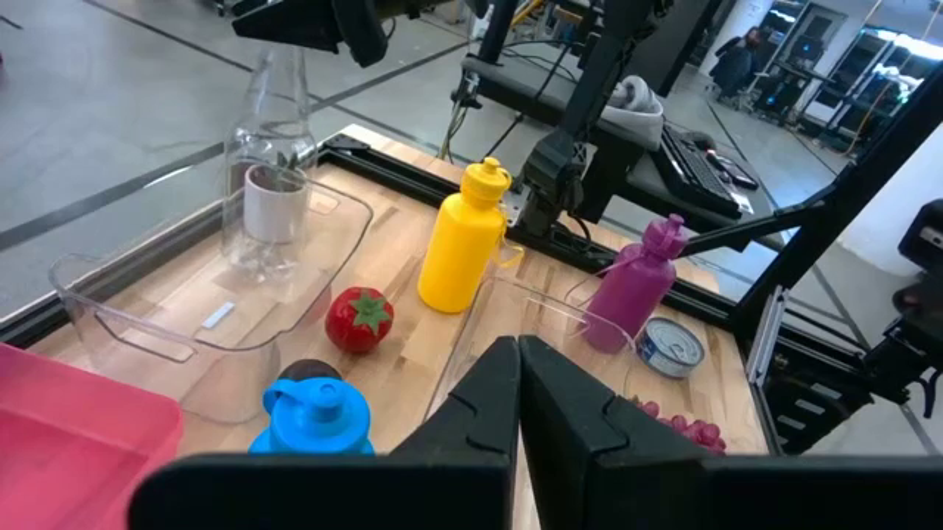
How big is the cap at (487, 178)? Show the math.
True size ≈ 4.8 cm
Endpoints: (466, 171), (509, 186)
Size in pixels = √((509 - 466)² + (186 - 171)²) = 46 px
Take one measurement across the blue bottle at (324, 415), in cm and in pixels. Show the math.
True size ≈ 4.6 cm
Endpoints: (270, 414), (369, 416)
Size in pixels = √((369 - 270)² + (416 - 414)²) = 99 px
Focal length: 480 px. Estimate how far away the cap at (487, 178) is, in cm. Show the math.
Distance from the camera = focal length · true size / size in pixels = 480 · 4.8 / 46 = 50.1 cm
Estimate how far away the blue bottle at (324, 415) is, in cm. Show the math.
Distance from the camera = focal length · true size / size in pixels = 480 · 4.6 / 99 = 22.3 cm
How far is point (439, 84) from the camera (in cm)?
419.9
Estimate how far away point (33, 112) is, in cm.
211.9
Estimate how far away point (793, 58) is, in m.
4.745
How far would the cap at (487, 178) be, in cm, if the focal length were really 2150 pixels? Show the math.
Distance from the camera = focal length · true size / size in pixels = 2150 · 4.8 / 46 = 224.3 cm
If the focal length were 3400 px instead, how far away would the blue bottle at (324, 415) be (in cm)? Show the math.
Distance from the camera = focal length · true size / size in pixels = 3400 · 4.6 / 99 = 158.0 cm
